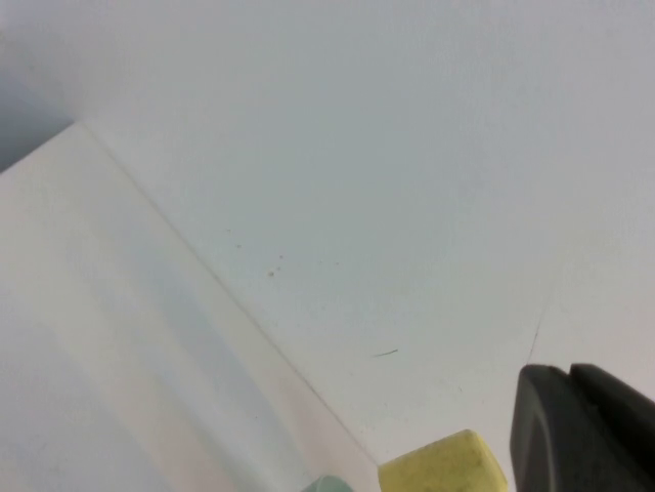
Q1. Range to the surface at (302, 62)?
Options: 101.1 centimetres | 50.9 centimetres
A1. 50.9 centimetres

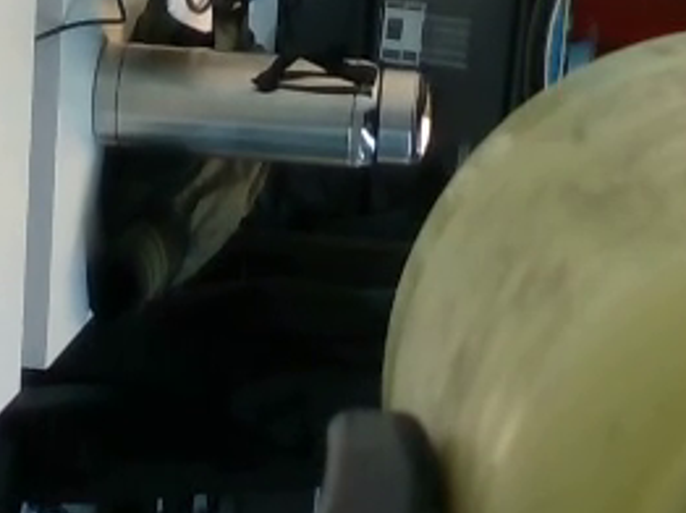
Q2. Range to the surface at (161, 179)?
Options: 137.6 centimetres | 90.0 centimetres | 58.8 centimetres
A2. 137.6 centimetres

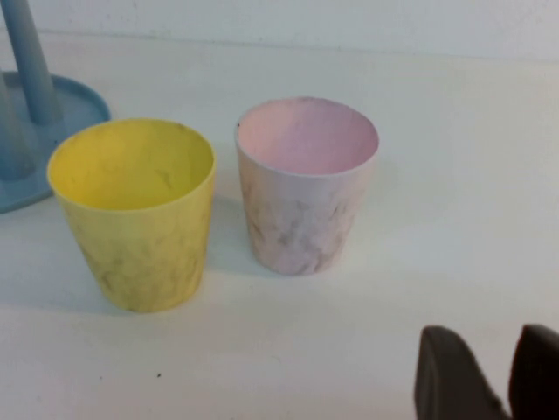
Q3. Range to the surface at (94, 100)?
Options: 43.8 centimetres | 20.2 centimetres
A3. 43.8 centimetres

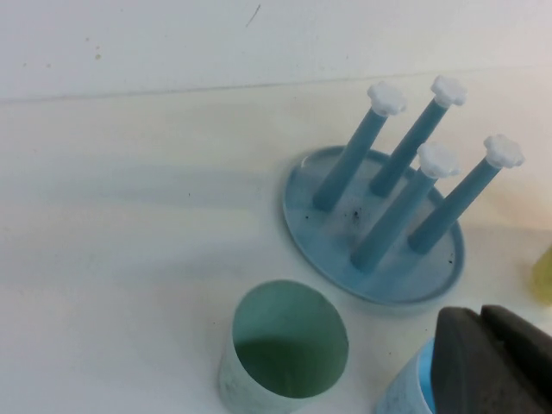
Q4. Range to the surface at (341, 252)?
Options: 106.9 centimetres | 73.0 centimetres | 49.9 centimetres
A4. 49.9 centimetres

